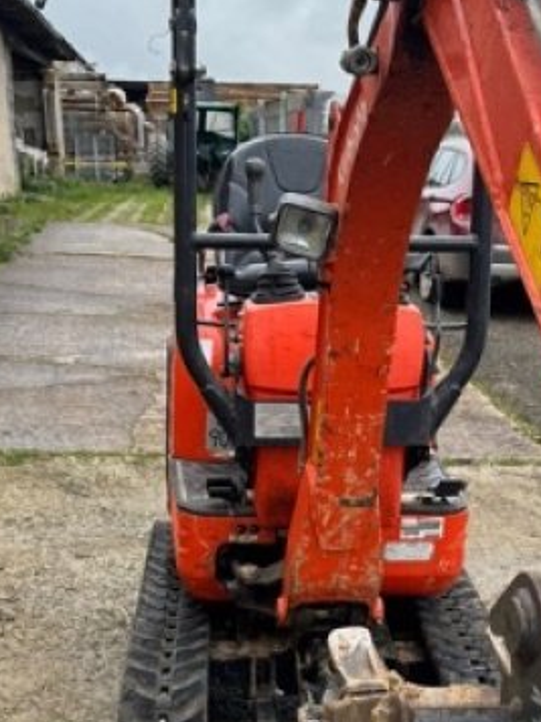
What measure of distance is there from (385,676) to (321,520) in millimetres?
1423

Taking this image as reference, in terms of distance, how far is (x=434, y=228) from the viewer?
10.4m

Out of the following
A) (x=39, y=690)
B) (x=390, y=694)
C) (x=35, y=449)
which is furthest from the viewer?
(x=35, y=449)

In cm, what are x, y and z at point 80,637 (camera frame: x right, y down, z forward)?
(-69, 101, 427)

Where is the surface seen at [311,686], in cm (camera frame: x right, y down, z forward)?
(11, 88, 315)

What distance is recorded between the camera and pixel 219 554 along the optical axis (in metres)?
3.23

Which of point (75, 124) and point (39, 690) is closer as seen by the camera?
point (39, 690)

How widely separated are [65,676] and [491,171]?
278 centimetres

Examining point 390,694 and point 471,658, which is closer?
point 390,694

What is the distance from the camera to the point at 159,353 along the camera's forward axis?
403 inches

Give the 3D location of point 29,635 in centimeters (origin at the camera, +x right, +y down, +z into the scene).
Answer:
(-88, 100, 428)

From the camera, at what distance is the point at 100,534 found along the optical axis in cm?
541

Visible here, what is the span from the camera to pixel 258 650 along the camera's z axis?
132 inches

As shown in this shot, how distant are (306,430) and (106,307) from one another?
32.3ft

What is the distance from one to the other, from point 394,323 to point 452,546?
919mm

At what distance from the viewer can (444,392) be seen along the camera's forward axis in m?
3.26

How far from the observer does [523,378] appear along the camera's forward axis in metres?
9.51

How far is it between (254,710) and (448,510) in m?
0.79

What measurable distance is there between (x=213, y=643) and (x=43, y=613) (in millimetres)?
1291

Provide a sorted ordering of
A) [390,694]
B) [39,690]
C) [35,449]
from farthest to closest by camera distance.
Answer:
[35,449], [39,690], [390,694]

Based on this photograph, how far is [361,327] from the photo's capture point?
2.64 meters

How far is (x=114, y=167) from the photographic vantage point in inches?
1411

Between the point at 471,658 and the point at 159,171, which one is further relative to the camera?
the point at 159,171
